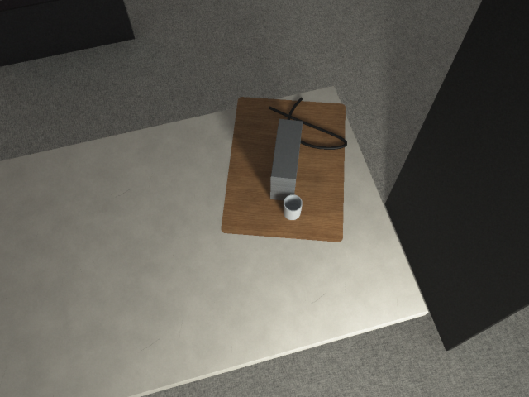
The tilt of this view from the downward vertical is 26°.
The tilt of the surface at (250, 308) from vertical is 90°.
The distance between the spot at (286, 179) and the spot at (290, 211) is 7 centimeters.
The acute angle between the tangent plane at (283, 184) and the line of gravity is 0°.
